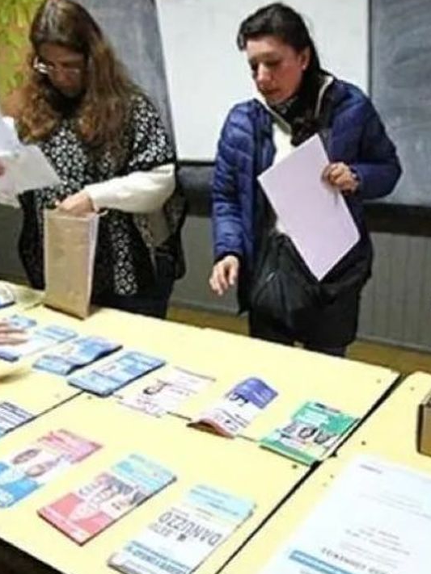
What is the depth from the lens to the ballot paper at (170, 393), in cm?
116.4
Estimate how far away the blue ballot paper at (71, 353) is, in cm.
133.3
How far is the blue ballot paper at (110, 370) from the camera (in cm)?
124.1
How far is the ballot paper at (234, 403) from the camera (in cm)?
107.9
